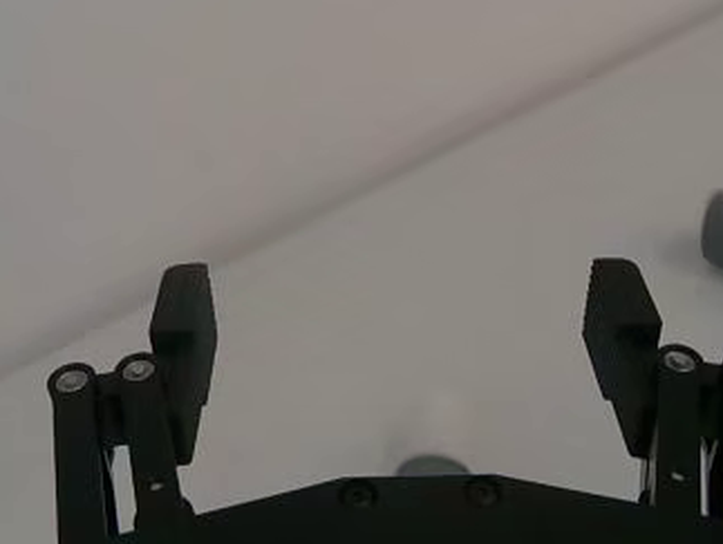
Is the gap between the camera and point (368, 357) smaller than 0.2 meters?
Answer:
no
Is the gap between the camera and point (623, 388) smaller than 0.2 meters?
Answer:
yes
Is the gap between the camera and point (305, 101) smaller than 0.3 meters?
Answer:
no
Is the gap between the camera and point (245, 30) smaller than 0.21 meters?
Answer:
no
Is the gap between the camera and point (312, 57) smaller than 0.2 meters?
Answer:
no
